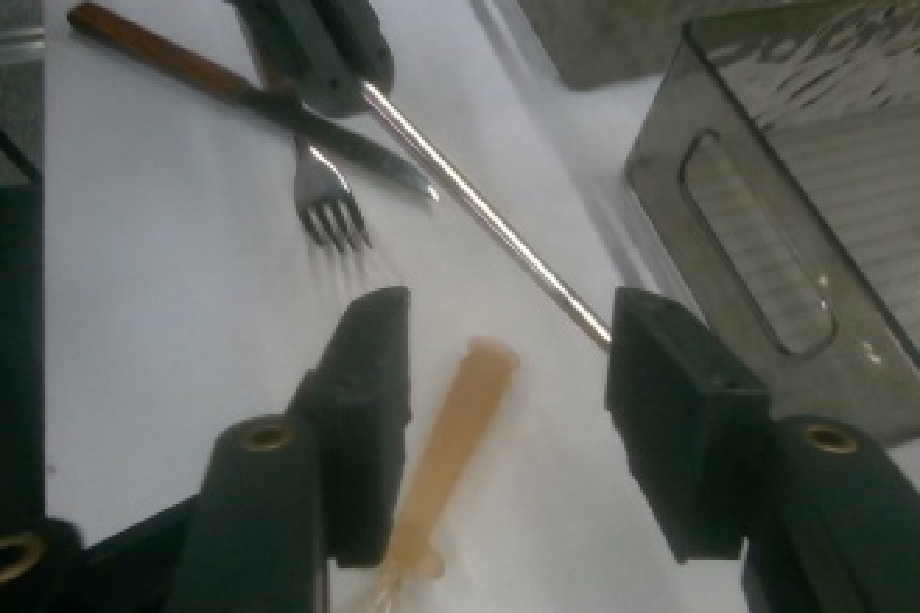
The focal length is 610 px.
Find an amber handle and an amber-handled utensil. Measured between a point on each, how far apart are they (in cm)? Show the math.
Amber handle: at (116, 32), depth ≈ 28.5 cm
Amber-handled utensil: at (412, 561), depth ≈ 18.2 cm
Offset in the image plane ≈ 25.2 cm
Depth offset = 28.5 - 18.2 = 10.3 cm
Distance = √(offset in the image plane² + depth offset²) = √(25.2² + 10.3²) = 27.2 cm
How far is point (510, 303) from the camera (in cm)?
24.2
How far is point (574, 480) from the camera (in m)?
0.21
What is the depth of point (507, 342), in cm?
23.4
